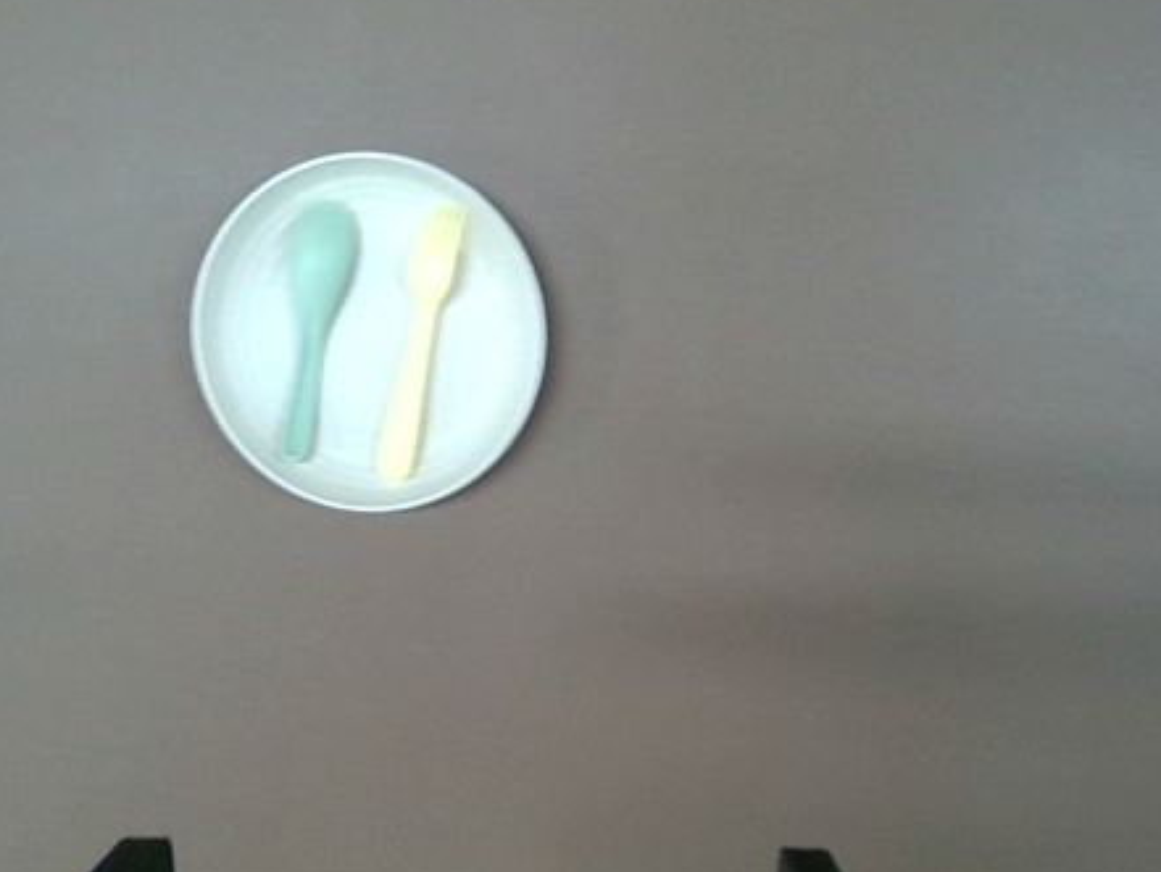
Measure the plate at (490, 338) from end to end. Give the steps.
Physical size ≈ 20.2 cm
Opposite edges: (369, 154), (369, 509)
Size in pixels = 509 − 154 = 355 px
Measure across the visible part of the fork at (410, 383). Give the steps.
Physical size ≈ 15.9 cm
Opposite edges: (393, 481), (442, 206)
Size in pixels = √((442 − 393)² + (481 − 206)²) = 279 px
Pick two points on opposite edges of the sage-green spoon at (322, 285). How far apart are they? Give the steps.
Physical size ≈ 11.7 cm
Opposite edges: (319, 410), (324, 205)
Size in pixels = √((324 − 319)² + (410 − 205)²) = 205 px
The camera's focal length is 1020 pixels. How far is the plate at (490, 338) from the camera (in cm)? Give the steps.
Depth = focal length × physical size ÷ size in pixels = 1020 × 20.2 ÷ 355 = 58.0 cm
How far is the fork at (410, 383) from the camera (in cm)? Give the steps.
Depth = focal length × physical size ÷ size in pixels = 1020 × 15.9 ÷ 279 = 58.1 cm
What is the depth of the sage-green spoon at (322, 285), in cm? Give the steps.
Depth = focal length × physical size ÷ size in pixels = 1020 × 11.7 ÷ 205 = 58.2 cm
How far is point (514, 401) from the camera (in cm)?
58.7
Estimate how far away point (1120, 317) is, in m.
0.568
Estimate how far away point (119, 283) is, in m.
0.599
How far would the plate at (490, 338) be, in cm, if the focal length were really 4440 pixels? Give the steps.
Depth = focal length × physical size ÷ size in pixels = 4440 × 20.2 ÷ 355 = 252.6 cm
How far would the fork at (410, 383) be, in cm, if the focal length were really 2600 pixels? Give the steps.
Depth = focal length × physical size ÷ size in pixels = 2600 × 15.9 ÷ 279 = 148.2 cm
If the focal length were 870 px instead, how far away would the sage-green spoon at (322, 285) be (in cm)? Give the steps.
Depth = focal length × physical size ÷ size in pixels = 870 × 11.7 ÷ 205 = 49.7 cm
